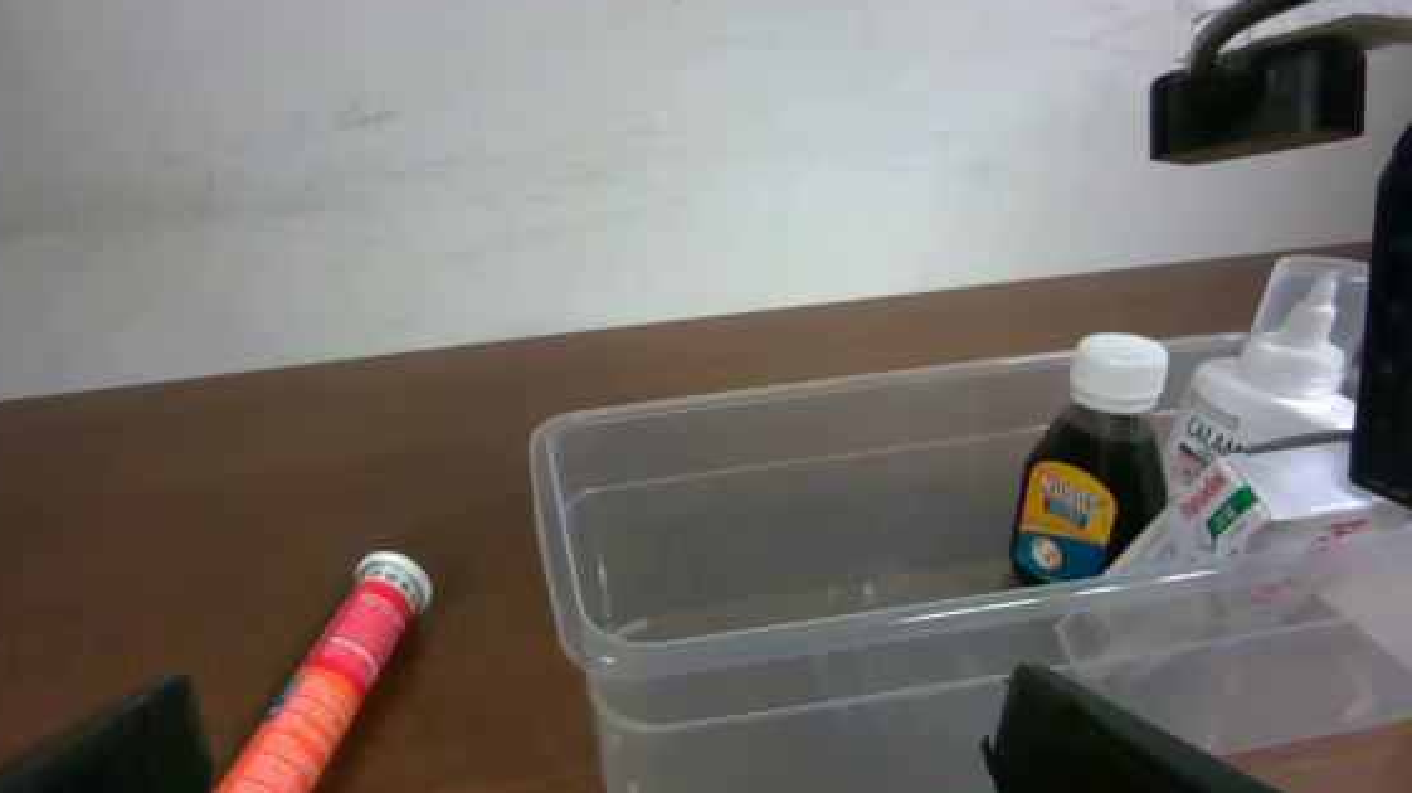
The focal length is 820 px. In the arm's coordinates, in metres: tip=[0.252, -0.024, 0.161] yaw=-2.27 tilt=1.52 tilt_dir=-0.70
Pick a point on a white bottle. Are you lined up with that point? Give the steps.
White bottle: at (1264, 396)
Where the gripper would land if lowered straight down: below the picture
Error right in the picture ~ 0.241 m
Error up in the picture ~ 0.200 m
Picture right, in the arm's axes = (cos(yaw), sin(yaw)) = (cos(-2.27), sin(-2.27)) = (-0.644, -0.765)
Picture up, in the arm's axes = (-sin(yaw), cos(yaw)) = (0.765, -0.644)
Move = error right * picture right + error up * picture up = 0.241 * (-0.644, -0.765) + 0.200 * (0.765, -0.644) = (-0.002, -0.313) m
Target = tip + move = (0.252, -0.024) + (-0.002, -0.313) = (0.250, -0.337) m
Distance to move = sqrt((-0.002)**2 + (-0.313)**2) = 0.313 m
Lined up (within 0.02 m)? 0.313 >= 0.02, so no
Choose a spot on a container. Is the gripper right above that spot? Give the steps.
Container: at (826, 595)
Where the gripper would land if lowered straight down: below the picture
Error right in the picture ~ 0.090 m
Error up in the picture ~ 0.216 m
Picture right, in the arm's axes = (cos(yaw), sin(yaw)) = (cos(-2.27), sin(-2.27)) = (-0.644, -0.765)
Picture up, in the arm's axes = (-sin(yaw), cos(yaw)) = (0.765, -0.644)
Move = error right * picture right + error up * picture up = 0.090 * (-0.644, -0.765) + 0.216 * (0.765, -0.644) = (0.107, -0.208) m
Target = tip + move = (0.252, -0.024) + (0.107, -0.208) = (0.359, -0.232) m
Distance to move = sqrt(0.107**2 + (-0.208)**2) = 0.234 m
Lined up (within 0.02 m)? 0.234 >= 0.02, so no
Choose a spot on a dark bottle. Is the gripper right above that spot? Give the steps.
Dark bottle: at (1091, 477)
Where the gripper would land if lowered straight down: below the picture
Error right in the picture ~ 0.184 m
Error up in the picture ~ 0.199 m
Picture right, in the arm's axes = (cos(yaw), sin(yaw)) = (cos(-2.27), sin(-2.27)) = (-0.644, -0.765)
Picture up, in the arm's axes = (-sin(yaw), cos(yaw)) = (0.765, -0.644)
Move = error right * picture right + error up * picture up = 0.184 * (-0.644, -0.765) + 0.199 * (0.765, -0.644) = (0.034, -0.269) m
Target = tip + move = (0.252, -0.024) + (0.034, -0.269) = (0.286, -0.293) m
Distance to move = sqrt(0.034**2 + (-0.269)**2) = 0.271 m
Lined up (within 0.02 m)? 0.271 >= 0.02, so no
